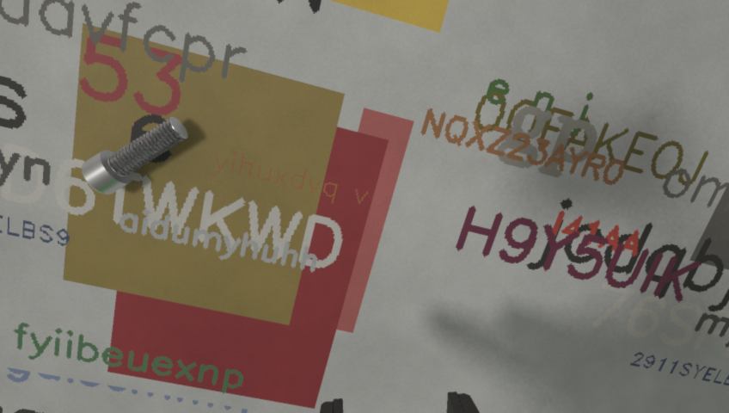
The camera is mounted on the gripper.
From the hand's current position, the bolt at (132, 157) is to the left.
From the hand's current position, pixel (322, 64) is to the left.
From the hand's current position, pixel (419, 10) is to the right.
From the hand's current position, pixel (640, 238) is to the right.
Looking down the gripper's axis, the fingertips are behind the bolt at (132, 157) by 5.8 cm.
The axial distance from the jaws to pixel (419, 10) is 6.8 cm.
